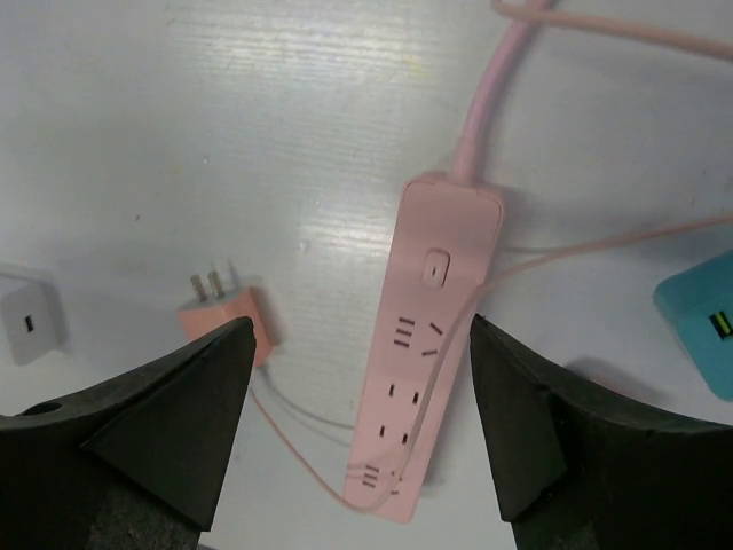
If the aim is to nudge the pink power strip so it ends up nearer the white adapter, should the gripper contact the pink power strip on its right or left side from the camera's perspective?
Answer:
Right
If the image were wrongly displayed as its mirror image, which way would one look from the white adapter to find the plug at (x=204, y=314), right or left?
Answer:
Left
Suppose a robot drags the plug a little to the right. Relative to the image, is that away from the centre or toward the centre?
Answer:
Toward the centre
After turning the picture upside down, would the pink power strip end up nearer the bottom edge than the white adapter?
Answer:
Yes
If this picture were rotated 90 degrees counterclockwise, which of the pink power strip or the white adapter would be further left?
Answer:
The pink power strip
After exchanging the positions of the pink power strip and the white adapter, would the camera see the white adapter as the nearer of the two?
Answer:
Yes
